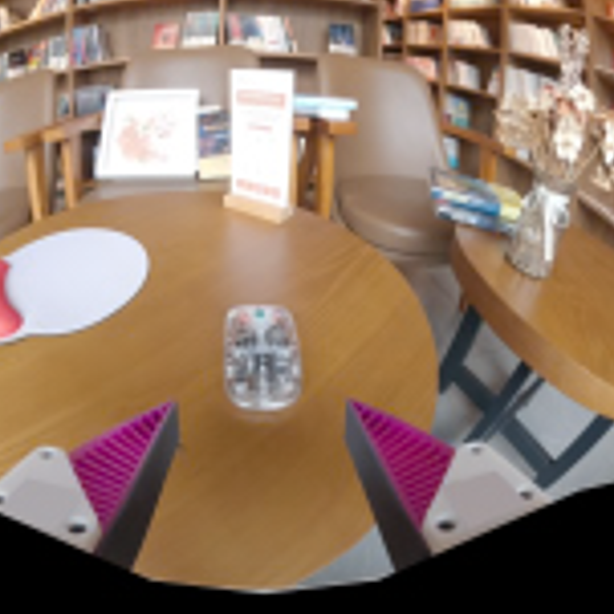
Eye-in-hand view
- How far is pixel x=6, y=339 from where the picture was taken?
- 10.0 inches.
- Estimate how far from the lens pixel x=156, y=144 is.
- 35.4 inches.
- pixel x=327, y=392 vs pixel x=278, y=54, which is further away
- Pixel x=278, y=54.
- Looking at this photo, what's the depth of pixel x=14, y=185?
- 33.9 inches.
- Give me the depth of pixel x=311, y=156.
- 41.0 inches.
